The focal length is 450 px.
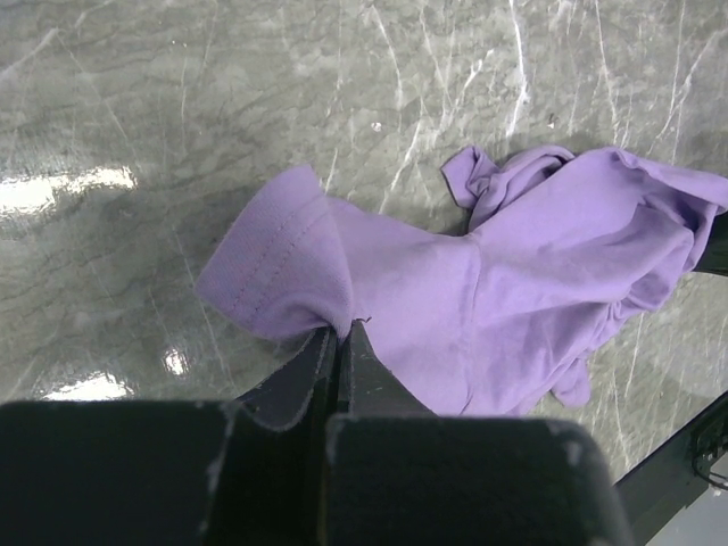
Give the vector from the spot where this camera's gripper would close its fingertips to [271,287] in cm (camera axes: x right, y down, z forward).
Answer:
(-2.5, -1.4, 0.3)

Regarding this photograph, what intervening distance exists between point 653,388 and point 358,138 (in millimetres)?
487

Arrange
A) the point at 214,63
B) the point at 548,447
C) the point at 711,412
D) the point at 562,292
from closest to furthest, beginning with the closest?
the point at 548,447
the point at 214,63
the point at 562,292
the point at 711,412

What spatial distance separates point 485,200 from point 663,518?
0.546m

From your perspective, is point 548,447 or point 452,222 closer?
point 548,447

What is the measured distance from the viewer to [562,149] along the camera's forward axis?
14.07 inches

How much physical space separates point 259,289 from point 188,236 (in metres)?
0.111

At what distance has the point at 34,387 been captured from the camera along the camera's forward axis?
0.217 meters

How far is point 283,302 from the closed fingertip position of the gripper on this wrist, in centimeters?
2.2

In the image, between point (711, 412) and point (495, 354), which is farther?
point (711, 412)

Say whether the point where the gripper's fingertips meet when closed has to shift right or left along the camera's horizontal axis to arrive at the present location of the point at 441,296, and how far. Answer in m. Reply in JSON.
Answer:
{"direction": "right", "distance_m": 0.052}

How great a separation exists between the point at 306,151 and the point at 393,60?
0.292 feet

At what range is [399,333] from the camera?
0.809 feet

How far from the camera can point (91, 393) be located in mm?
230

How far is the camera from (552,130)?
38.1 centimetres

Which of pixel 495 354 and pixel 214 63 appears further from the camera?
pixel 495 354

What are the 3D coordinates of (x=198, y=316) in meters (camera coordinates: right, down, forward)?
(-0.093, 0.023, 0.253)

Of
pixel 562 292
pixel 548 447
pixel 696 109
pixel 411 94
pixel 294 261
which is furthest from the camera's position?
pixel 696 109

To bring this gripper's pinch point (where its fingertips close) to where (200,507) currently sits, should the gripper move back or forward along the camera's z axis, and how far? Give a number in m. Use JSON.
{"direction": "back", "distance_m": 0.117}

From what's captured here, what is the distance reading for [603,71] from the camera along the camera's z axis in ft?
1.334

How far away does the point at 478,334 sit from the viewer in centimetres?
30.4

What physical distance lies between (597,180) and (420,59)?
0.600ft

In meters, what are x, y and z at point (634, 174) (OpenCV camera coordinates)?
(0.239, -0.089, 0.388)

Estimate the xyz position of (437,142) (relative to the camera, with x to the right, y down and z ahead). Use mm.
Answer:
(54, -96, 321)

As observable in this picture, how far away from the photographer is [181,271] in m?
0.245

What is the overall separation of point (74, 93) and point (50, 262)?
8.2 cm

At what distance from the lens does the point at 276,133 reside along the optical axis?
262mm
